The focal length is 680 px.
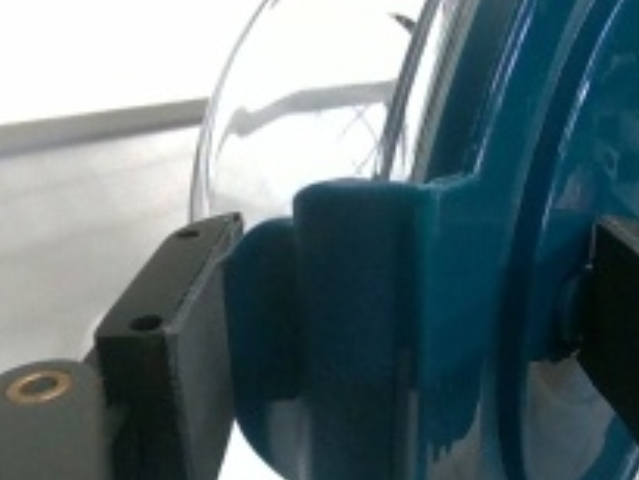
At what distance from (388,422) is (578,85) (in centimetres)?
5.4

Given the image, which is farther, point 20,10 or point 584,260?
point 20,10

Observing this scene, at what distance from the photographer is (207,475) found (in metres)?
0.085

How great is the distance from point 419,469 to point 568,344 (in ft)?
0.128

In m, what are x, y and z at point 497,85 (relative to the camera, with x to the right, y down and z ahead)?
(0.022, -0.019, 0.085)

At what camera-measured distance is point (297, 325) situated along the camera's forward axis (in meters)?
0.096

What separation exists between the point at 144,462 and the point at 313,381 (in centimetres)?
2.3

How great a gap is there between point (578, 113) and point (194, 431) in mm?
67

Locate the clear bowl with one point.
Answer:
(338, 63)

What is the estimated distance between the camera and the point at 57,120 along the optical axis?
0.425m

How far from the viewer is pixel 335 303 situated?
0.279 ft

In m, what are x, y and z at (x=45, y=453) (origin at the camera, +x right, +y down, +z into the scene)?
(-0.026, 0.021, 0.066)

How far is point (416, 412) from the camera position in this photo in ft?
0.275

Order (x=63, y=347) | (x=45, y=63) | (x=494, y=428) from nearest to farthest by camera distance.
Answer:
(x=494, y=428) → (x=63, y=347) → (x=45, y=63)

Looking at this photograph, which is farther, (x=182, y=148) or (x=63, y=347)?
(x=182, y=148)

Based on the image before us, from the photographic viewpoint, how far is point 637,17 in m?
0.111

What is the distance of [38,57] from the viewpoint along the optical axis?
1.486 feet

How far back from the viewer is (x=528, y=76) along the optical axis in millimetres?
88
